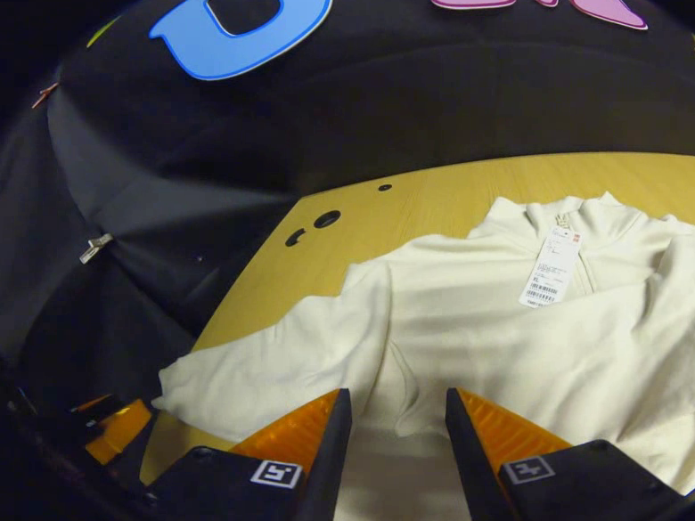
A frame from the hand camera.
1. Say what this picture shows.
A gripper is held over a cream garment laid out on a wooden table in front of black fabric.
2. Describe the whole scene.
A cream-colored garment with a white paper tag near its collar lies on a light wooden table. Black fabric hangs behind and beside the table, with parts of blue and pink shapes at the top. Black gripper fingers with orange inserts reach in from the bottom.
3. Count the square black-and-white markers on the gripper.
There are two square markers on the gripper.
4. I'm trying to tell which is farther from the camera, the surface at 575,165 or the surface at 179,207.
surface at 179,207
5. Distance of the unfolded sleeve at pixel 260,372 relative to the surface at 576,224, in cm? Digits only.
41.9
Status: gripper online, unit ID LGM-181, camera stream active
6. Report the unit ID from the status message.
The unit ID is LGM-181.
